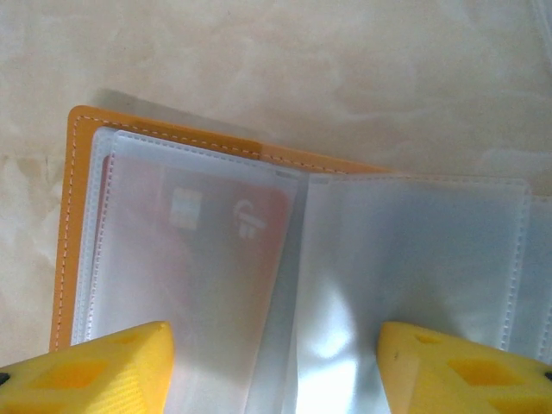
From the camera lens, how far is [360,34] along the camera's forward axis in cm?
8.7

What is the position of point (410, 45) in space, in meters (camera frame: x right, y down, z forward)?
(0.034, -0.042, 0.085)

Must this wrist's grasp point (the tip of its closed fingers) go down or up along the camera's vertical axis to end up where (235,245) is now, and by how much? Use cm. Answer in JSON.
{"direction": "up", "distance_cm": 2.6}

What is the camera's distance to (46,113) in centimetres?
11.3

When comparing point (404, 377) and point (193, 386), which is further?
point (193, 386)

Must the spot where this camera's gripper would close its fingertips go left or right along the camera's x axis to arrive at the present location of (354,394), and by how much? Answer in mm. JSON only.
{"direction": "right", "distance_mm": 21}

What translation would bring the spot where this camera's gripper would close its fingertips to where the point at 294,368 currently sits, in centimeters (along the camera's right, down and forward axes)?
(0.4, 0.8, 0.0)

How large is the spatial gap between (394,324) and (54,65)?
130mm

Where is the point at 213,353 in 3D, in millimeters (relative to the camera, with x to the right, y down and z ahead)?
(-18, 42, 99)

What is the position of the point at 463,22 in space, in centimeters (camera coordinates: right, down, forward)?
(4.6, -4.6, 8.2)

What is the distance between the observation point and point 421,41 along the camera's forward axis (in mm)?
84

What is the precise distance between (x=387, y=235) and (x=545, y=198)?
0.039 m

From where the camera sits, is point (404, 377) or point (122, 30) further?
point (122, 30)

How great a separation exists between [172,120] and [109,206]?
0.031 metres

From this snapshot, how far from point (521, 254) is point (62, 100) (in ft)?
0.465

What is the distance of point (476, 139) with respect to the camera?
0.276ft

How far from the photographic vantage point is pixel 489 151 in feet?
0.275

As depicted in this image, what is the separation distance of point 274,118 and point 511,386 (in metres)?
0.080

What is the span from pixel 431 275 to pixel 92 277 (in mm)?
98

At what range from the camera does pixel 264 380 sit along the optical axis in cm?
9.7

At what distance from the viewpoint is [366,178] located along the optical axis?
0.087 meters

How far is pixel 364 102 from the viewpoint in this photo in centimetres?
8.9

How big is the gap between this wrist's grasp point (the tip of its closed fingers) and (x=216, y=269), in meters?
0.026

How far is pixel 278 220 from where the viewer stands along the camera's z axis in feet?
0.295
